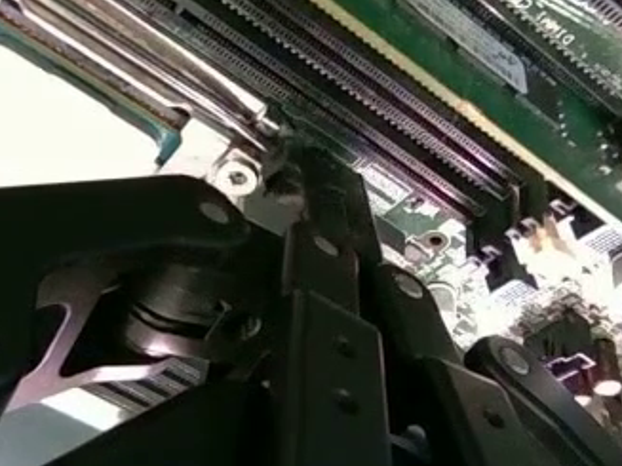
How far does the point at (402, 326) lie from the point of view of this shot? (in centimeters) 11.6 cm.
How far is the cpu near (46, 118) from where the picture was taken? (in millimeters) 146 mm.
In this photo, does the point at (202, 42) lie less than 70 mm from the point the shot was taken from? No.
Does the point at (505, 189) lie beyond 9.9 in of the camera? No.
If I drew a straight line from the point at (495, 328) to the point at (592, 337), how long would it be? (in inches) 0.9 in.
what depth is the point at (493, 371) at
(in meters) 0.121 m.
